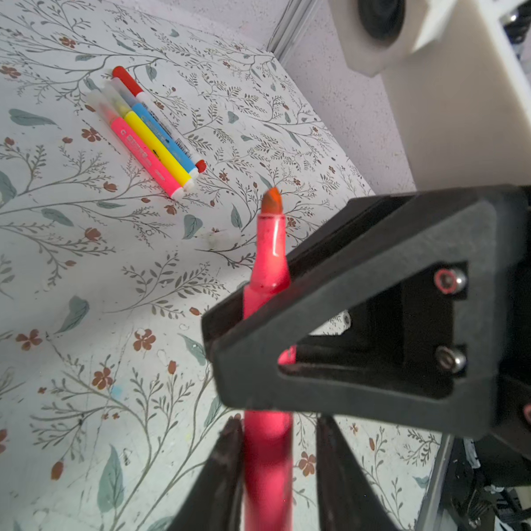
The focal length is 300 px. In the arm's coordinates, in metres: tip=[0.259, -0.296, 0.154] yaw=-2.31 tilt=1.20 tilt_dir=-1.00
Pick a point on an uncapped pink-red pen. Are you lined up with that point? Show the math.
Uncapped pink-red pen: at (268, 275)
Spot straight below the gripper: (281, 434)
Offset right in the image ~ -0.023 m
Offset up in the image ~ 0.032 m
Image right, in the arm's axes = (cos(yaw), sin(yaw)) = (cos(-2.31), sin(-2.31)) = (-0.674, -0.739)
Image up, in the arm's axes = (-sin(yaw), cos(yaw)) = (0.739, -0.674)
Move = offset right * image right + offset up * image up = -0.023 * (-0.674, -0.739) + 0.032 * (0.739, -0.674) = (0.039, -0.005) m
Target = tip + move = (0.259, -0.296) + (0.039, -0.005) = (0.298, -0.301) m
Length of the move = sqrt(0.039**2 + (-0.005)**2) = 0.039 m
Lined up (within 0.02 m)? 0.039 >= 0.02, so no
